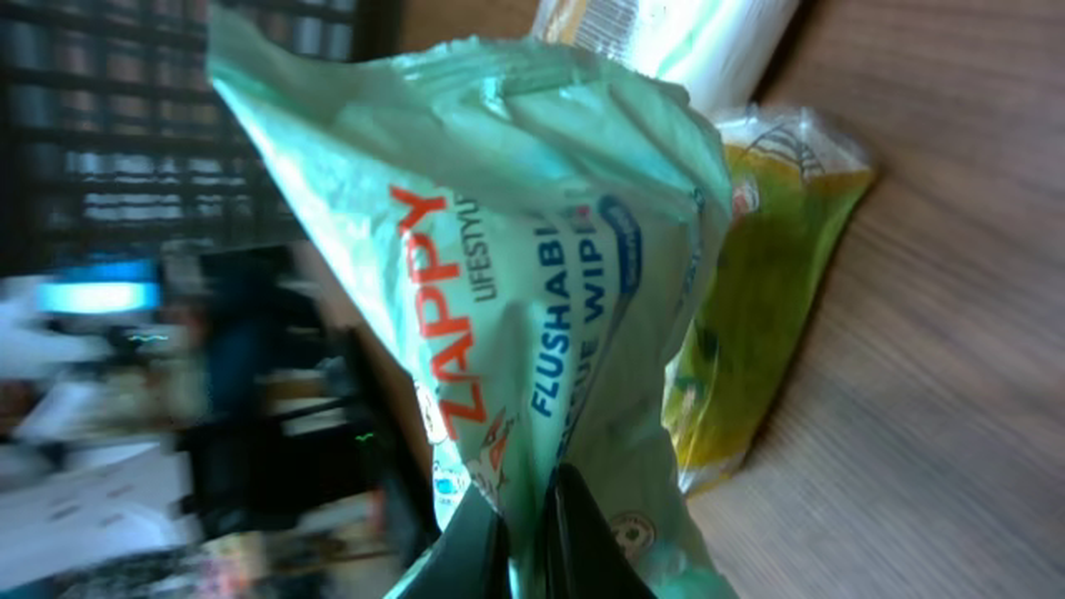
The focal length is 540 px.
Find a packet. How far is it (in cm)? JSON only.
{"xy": [801, 168], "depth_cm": 15.8}
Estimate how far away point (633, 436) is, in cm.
10.2
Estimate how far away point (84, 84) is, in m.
0.344
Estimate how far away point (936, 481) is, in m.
0.158
